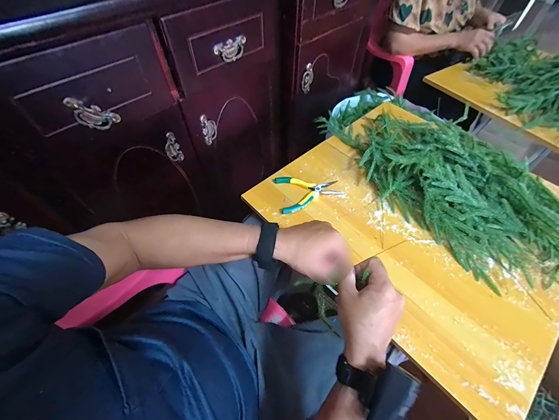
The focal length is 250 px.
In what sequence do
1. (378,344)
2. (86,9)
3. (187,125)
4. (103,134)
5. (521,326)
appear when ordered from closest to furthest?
(378,344), (86,9), (521,326), (103,134), (187,125)

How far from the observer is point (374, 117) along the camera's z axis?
738 millimetres

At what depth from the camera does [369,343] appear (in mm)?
301

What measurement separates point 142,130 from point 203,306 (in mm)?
406

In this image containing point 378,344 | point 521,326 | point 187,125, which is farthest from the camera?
point 187,125

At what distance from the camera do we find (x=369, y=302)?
0.318 metres

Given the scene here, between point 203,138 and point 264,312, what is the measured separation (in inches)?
19.32

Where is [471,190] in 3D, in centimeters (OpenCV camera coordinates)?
(39.5, -4.1, 52.3)

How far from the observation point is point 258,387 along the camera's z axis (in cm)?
42.8

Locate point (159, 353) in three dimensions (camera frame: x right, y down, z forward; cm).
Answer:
(-14.9, 17.8, 31.6)

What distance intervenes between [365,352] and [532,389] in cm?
31.0

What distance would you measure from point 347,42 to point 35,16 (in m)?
0.762

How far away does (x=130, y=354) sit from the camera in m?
0.282

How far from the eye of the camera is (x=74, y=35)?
15.99 inches

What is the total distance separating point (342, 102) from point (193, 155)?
1.939 feet

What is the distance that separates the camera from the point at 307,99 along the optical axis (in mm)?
844

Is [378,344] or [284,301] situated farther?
[284,301]

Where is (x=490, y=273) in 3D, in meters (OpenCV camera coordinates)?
(0.404, 0.122, 0.488)

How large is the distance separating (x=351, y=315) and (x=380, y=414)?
98mm

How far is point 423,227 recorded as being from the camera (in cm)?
54.8

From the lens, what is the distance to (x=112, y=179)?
589 millimetres

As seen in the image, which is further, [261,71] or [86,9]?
[261,71]

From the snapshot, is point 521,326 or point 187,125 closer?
point 521,326
